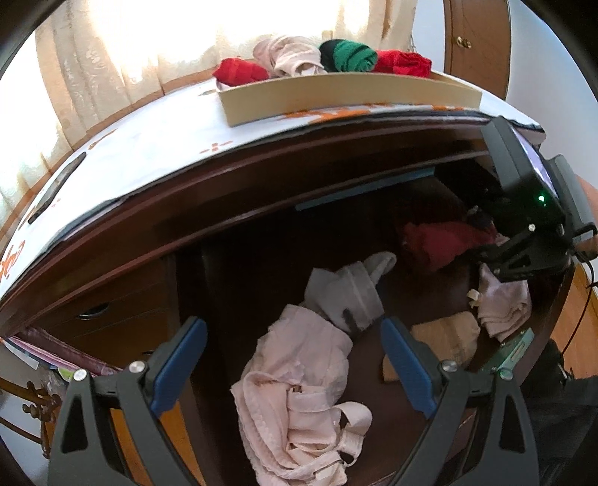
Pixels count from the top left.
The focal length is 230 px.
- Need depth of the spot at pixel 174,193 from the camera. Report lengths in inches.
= 4.3
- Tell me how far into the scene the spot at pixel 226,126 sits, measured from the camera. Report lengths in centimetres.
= 13.8
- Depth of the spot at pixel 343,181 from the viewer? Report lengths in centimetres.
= 16.2
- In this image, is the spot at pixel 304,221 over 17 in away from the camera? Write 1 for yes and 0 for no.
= 0
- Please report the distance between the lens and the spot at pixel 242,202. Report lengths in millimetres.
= 140
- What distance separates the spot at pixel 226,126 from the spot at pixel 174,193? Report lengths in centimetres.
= 6.6
